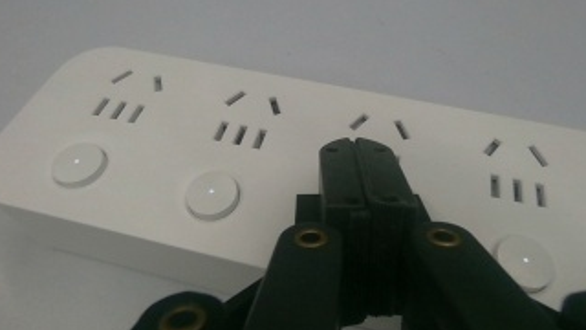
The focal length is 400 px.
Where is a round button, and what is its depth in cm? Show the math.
Pixel: (81, 160)
Edge pixels: (59, 184), (97, 147)
Span in the image = √((97 - 59)² + (184 - 147)²) = 53 px
Physical span ≈ 1.4 cm
Distance from the camera = focal length × physical span / span in the image = 400 × 1.4 / 53 = 10.6 cm
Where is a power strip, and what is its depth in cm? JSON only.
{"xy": [149, 165], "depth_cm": 11.7}
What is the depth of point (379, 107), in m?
0.13
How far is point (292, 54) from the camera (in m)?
0.20
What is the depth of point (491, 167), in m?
0.12
